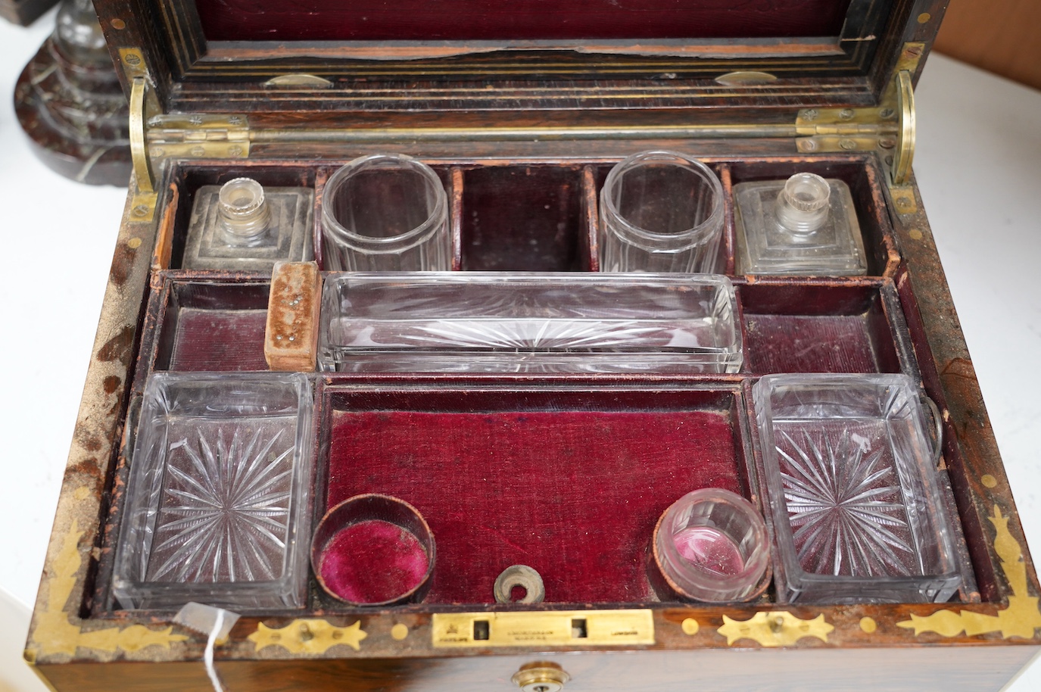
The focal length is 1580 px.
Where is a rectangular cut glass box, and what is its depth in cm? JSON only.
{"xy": [528, 325], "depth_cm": 55.4}
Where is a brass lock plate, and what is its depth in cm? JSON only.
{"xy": [543, 628], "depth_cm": 47.5}
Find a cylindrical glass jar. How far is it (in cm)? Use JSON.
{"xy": [385, 216], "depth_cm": 57.9}
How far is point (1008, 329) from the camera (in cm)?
64.6
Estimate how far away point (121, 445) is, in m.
0.51
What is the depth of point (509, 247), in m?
0.60
